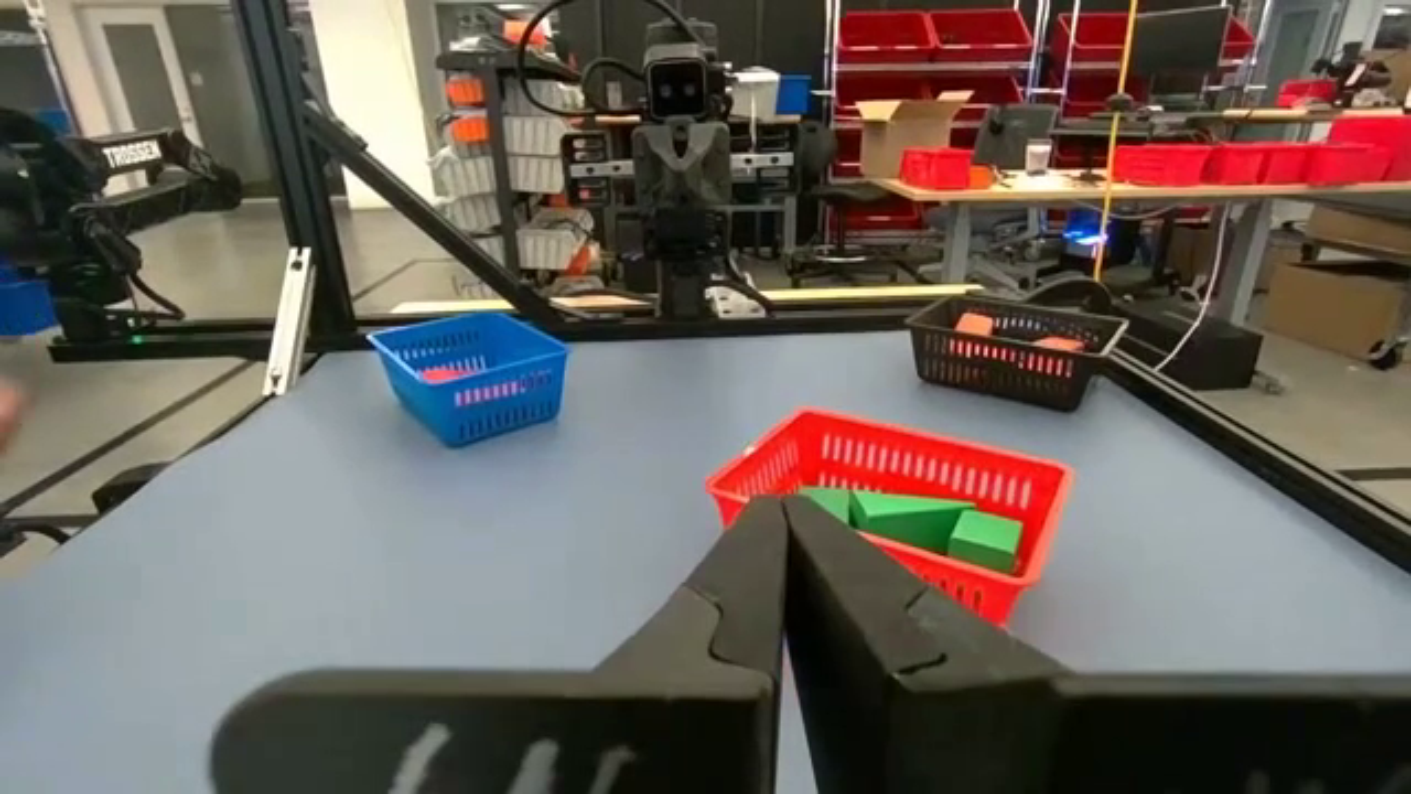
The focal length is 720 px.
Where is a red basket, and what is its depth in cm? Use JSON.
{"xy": [885, 36], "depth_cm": 395.6}
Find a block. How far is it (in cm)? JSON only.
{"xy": [986, 532], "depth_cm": 34.4}
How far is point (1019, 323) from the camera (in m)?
0.64
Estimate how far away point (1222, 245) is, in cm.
277.4
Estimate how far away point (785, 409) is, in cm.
56.3
